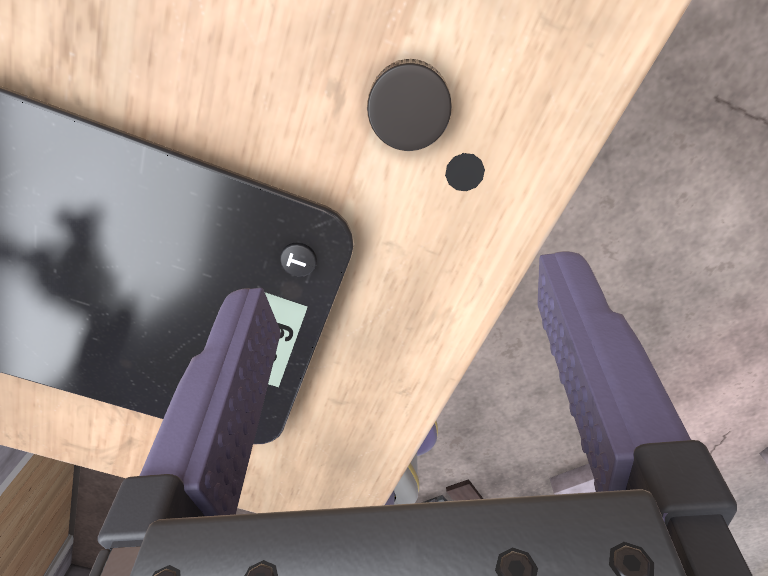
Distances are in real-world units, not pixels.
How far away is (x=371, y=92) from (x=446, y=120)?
0.03 metres

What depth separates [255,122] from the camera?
9.16 inches

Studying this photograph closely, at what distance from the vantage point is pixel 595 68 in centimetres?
21.5

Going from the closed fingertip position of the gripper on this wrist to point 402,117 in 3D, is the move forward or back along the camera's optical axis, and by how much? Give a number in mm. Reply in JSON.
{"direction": "forward", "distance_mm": 83}

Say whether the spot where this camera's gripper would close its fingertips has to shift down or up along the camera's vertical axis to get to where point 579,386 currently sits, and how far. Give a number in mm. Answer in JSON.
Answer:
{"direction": "down", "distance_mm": 17}

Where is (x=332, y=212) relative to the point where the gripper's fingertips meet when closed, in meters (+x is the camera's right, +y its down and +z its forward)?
(-0.029, -0.037, 0.106)

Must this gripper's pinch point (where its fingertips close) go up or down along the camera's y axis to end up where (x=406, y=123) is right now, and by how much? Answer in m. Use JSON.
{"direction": "up", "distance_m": 0.072}

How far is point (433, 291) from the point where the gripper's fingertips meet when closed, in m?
0.15

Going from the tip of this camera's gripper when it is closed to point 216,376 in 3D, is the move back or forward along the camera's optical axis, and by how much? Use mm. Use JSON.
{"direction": "back", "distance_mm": 25}

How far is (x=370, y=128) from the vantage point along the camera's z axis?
0.23 meters

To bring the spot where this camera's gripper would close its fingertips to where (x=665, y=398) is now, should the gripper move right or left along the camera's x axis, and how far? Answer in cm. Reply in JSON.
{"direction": "right", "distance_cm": 4.3}

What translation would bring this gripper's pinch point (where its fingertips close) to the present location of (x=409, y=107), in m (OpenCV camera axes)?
(0.006, -0.078, 0.081)

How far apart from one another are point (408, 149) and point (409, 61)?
0.04 metres

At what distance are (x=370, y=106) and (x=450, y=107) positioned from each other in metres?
0.03

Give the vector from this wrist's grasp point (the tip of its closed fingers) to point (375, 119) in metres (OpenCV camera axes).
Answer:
(-0.008, -0.074, 0.084)

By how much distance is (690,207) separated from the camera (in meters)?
1.16

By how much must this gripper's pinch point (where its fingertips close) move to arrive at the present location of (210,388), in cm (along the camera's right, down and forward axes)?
(-4.0, 1.9, -2.7)

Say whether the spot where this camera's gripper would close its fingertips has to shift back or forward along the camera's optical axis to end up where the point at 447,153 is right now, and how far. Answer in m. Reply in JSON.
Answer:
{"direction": "forward", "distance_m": 0.106}

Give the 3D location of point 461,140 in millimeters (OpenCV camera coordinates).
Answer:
(36, -68, 233)

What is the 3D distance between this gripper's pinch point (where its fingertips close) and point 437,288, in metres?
0.15
